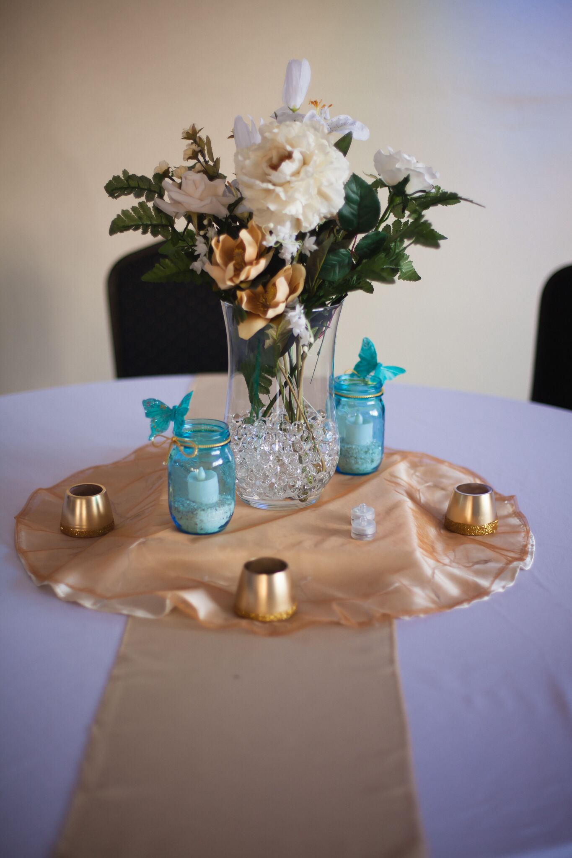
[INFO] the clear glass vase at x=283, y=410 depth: 135 cm
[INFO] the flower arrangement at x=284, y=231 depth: 117 cm
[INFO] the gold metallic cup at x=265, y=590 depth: 114 cm
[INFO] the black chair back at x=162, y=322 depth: 249 cm
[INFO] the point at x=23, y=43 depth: 298 cm
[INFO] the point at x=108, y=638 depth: 113 cm
